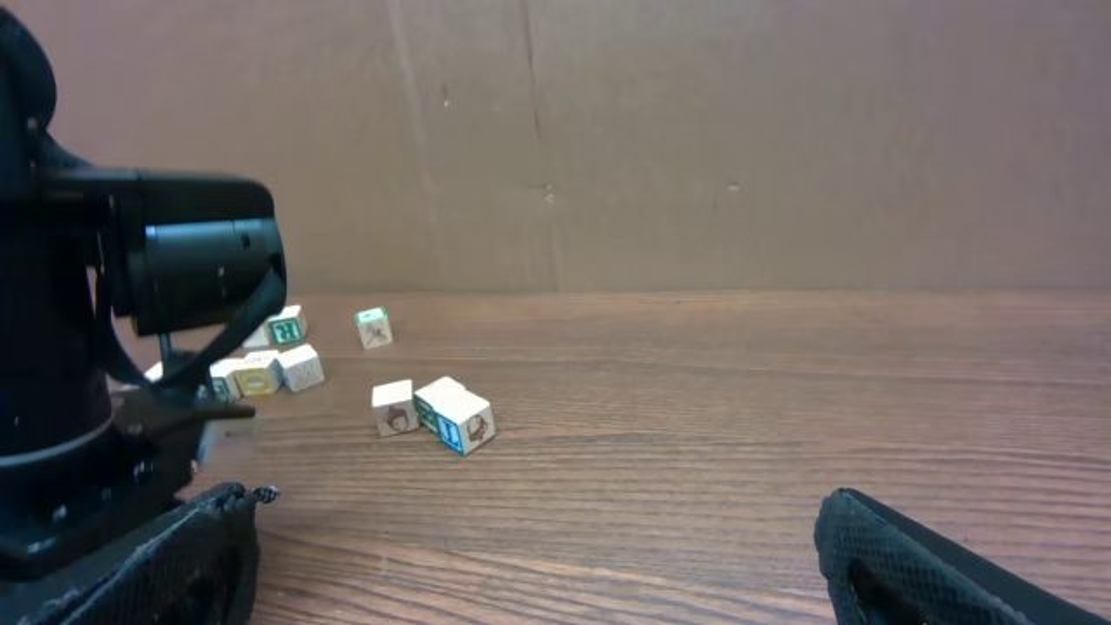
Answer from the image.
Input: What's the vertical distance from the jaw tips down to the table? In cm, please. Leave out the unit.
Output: 18.8
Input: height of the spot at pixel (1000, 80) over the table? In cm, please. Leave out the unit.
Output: 19.2
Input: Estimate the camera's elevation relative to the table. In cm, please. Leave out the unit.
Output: 26.0
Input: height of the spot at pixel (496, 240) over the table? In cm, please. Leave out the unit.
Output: 6.1
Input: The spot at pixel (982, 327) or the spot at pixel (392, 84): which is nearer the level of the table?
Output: spot at pixel (982, 327)
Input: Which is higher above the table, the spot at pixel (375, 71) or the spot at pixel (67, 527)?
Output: spot at pixel (375, 71)
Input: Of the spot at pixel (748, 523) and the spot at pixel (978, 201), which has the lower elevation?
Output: spot at pixel (748, 523)
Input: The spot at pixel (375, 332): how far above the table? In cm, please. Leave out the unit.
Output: 1.6
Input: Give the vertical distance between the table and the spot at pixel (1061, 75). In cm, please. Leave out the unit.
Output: 19.1
